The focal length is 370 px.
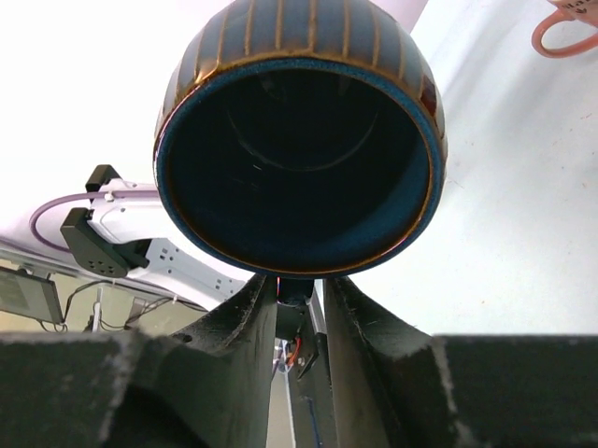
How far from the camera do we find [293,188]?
14.8cm

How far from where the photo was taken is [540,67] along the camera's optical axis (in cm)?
37.9

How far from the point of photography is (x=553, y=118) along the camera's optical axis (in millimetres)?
343

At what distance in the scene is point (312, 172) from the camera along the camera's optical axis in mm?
151

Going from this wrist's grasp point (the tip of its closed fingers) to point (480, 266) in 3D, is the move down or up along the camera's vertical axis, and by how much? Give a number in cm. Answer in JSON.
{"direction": "down", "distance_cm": 2.3}

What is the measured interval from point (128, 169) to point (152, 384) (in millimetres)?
876

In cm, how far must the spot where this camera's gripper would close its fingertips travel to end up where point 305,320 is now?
54.9

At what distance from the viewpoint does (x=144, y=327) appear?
3.287 feet

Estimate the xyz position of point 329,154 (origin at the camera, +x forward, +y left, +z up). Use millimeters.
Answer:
(151, -11, 30)

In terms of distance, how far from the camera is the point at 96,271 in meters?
0.466

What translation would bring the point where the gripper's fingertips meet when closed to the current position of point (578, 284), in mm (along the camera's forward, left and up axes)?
(122, -208, -27)

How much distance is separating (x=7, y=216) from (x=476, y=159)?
948mm

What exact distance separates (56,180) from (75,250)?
463 mm

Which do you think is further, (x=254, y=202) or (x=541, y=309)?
(x=541, y=309)

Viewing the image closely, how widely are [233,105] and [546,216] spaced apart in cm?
29.9

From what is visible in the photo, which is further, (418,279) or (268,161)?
(418,279)

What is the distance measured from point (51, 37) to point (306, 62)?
2.479 ft

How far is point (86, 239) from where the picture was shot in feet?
1.337

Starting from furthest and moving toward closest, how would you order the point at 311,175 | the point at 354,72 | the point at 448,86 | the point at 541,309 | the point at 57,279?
1. the point at 57,279
2. the point at 448,86
3. the point at 541,309
4. the point at 311,175
5. the point at 354,72

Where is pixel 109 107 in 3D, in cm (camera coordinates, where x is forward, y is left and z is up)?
(72.7, 38.8, 23.8)

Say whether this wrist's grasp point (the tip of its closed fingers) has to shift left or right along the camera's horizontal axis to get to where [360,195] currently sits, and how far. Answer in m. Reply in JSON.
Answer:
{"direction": "right", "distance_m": 0.023}

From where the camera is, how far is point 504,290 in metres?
0.327

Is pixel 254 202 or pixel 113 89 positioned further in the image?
pixel 113 89

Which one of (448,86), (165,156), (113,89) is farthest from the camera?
(113,89)

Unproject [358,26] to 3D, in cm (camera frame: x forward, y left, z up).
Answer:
(9.0, -1.4, 5.0)

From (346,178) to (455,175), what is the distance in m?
0.350

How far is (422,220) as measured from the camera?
11.0 cm
